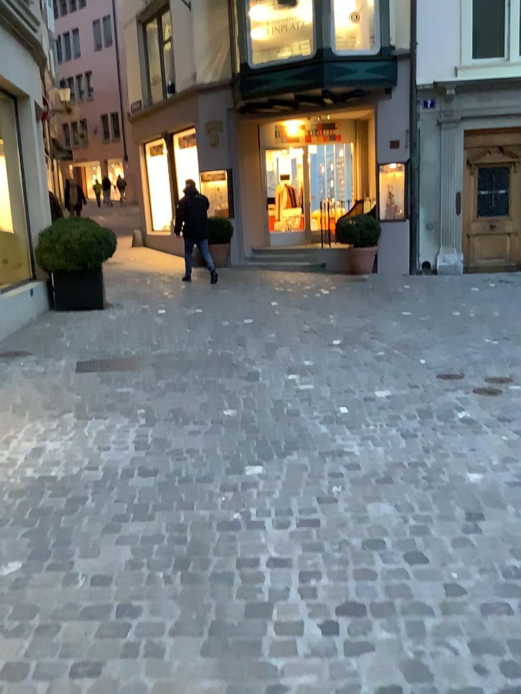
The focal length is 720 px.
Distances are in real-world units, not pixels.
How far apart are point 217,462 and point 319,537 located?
3.10 ft

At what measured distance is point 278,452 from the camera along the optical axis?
148 inches

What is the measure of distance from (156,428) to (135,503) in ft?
3.38

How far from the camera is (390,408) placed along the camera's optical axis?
14.7 ft

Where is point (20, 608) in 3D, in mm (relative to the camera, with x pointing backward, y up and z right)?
(-2347, -850, -781)

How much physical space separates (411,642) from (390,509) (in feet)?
3.02

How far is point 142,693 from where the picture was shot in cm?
194

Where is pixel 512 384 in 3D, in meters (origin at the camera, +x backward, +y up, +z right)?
(-4.93, -0.26, 1.72)

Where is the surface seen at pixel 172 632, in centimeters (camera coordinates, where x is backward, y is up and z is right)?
(-221, -87, -27)

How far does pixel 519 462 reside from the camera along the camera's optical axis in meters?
3.54

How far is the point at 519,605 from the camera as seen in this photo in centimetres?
231

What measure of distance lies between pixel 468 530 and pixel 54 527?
1650mm

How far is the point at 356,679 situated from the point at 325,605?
1.22 ft

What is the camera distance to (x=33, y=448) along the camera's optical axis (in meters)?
3.86

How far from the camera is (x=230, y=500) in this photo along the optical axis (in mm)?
3172

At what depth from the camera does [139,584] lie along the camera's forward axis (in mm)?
2482

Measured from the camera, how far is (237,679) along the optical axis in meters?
1.99
